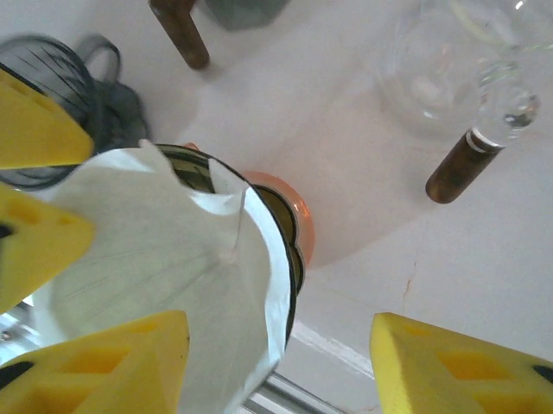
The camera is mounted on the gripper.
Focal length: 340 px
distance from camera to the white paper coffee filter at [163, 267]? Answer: Roughly 16.3 centimeters.
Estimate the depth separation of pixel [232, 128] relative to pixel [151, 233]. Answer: Roughly 13.5 centimeters.
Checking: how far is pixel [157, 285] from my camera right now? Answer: Roughly 16.1 centimeters.
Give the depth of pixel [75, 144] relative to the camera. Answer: Roughly 18.3 centimeters.
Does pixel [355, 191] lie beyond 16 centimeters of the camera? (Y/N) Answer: Y.
